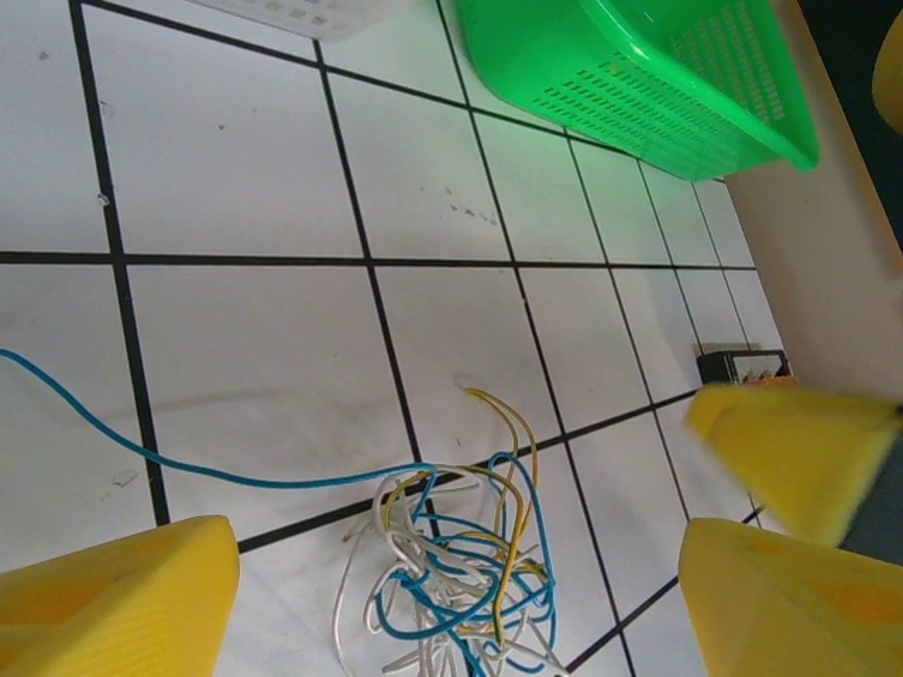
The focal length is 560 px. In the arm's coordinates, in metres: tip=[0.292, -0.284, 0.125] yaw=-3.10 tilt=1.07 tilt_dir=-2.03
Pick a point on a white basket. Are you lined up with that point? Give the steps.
White basket: at (333, 24)
Going straight down, the gripper lands at: (212, 563)
Gap right in the picture ≈ 0.005 m
Gap up in the picture ≈ 0.224 m
Picture right, in the arm's axes = (cos(yaw), sin(yaw)) = (cos(-3.10), sin(-3.10)) = (-0.999, -0.042)
Picture up, in the arm's axes = (-sin(yaw), cos(yaw)) = (0.042, -0.999)
Move = gap right × picture right + gap up × picture up = 0.005 × (-0.999, -0.042) + 0.224 × (0.042, -0.999) = (0.004, -0.224) m
Target = tip + move = (0.292, -0.284) + (0.004, -0.224) = (0.296, -0.508) m
Length of the move = √(0.004² + (-0.224)²) = 0.224 m
Lined up (within 0.02 m)? 0.224 ≥ 0.02, so no
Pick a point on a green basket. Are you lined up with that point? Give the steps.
Green basket: at (682, 83)
Going straight down, the gripper lands at: (212, 563)
Gap right in the picture ≈ 0.174 m
Gap up in the picture ≈ 0.246 m
Picture right, in the arm's axes = (cos(yaw), sin(yaw)) = (cos(-3.10), sin(-3.10)) = (-0.999, -0.042)
Picture up, in the arm's axes = (-sin(yaw), cos(yaw)) = (0.042, -0.999)
Move = gap right × picture right + gap up × picture up = 0.174 × (-0.999, -0.042) + 0.246 × (0.042, -0.999) = (-0.163, -0.253) m
Target = tip + move = (0.292, -0.284) + (-0.163, -0.253) = (0.129, -0.537) m
Length of the move = √((-0.163)² + (-0.253)²) = 0.301 m
Lined up (within 0.02 m)? 0.301 ≥ 0.02, so no
